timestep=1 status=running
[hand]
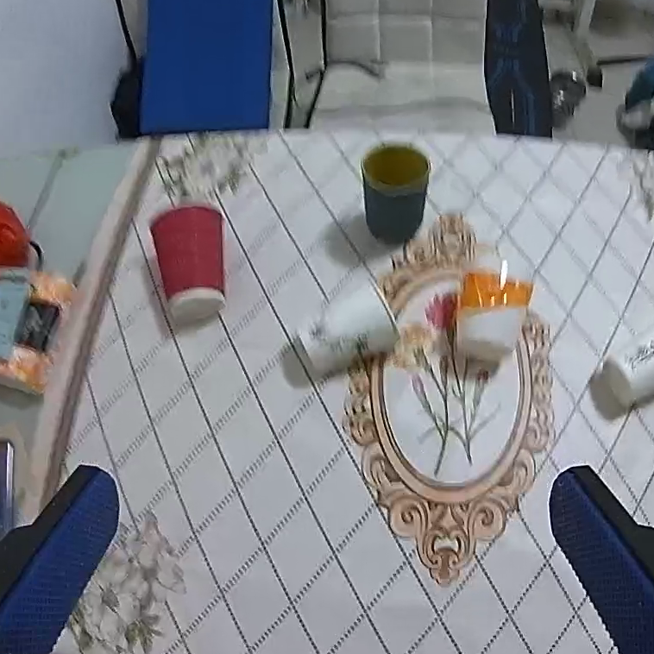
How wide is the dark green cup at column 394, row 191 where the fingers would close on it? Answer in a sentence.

The dark green cup at column 394, row 191 has a width of 6.6 cm.

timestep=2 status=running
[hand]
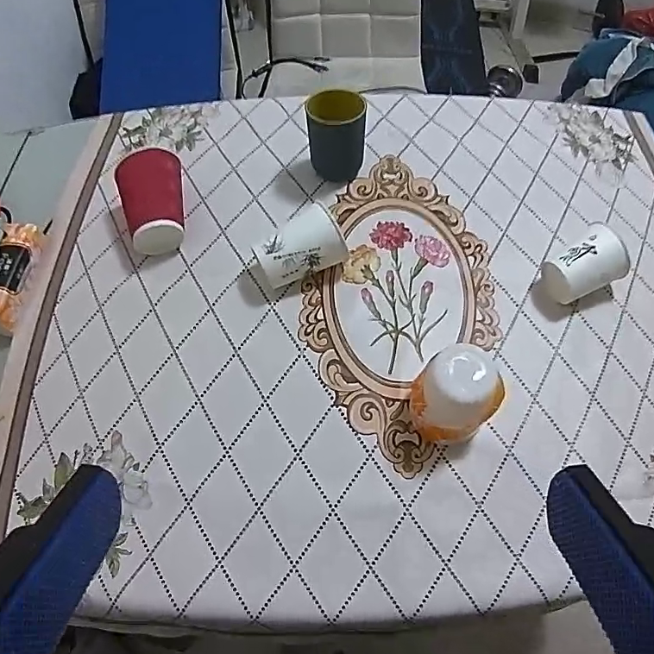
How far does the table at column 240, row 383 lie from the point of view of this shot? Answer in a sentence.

The distance from the camera to the table at column 240, row 383 comes out to 52.8 cm.

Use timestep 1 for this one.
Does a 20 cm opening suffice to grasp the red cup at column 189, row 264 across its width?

yes

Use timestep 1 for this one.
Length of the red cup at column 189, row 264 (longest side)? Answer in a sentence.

Measured end to end, the red cup at column 189, row 264 is approximately 13.3 cm.

